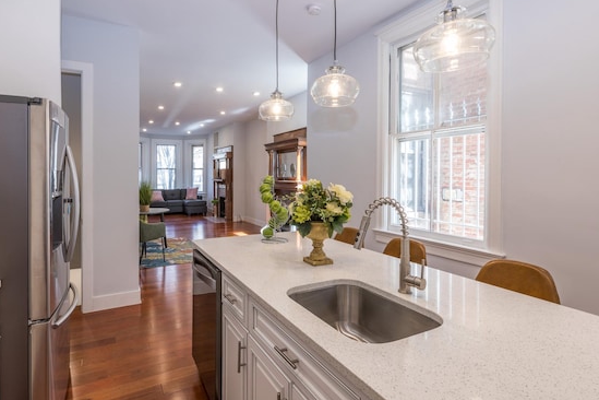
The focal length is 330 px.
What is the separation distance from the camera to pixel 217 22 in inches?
134

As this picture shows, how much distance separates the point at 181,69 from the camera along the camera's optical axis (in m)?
4.89

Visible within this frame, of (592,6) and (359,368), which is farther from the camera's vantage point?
(592,6)

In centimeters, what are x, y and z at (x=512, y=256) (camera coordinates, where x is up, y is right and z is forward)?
(-40, 149, 241)

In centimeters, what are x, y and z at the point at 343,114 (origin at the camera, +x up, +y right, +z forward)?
(98, 49, 387)

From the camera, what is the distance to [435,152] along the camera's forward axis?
3.06 metres

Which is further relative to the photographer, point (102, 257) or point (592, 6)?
point (102, 257)

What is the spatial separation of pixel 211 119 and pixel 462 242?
7.69 meters

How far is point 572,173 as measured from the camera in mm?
2096

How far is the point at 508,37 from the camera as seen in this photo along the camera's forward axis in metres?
2.39

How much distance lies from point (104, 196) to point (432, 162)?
3.20 meters

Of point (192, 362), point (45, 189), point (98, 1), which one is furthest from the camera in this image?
point (98, 1)

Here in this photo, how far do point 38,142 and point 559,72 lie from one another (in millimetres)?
2889

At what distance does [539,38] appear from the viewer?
2.24 metres

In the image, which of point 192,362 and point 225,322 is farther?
point 192,362

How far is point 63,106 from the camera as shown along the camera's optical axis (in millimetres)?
4252

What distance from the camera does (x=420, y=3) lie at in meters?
2.97

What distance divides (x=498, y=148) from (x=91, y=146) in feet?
11.7

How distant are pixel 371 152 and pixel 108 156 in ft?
8.81

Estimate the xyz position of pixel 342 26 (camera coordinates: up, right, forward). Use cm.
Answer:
(174, 42, 341)

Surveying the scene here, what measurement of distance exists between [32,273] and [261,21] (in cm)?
298

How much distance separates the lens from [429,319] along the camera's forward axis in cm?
121

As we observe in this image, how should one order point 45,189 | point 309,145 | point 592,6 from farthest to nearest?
1. point 309,145
2. point 592,6
3. point 45,189
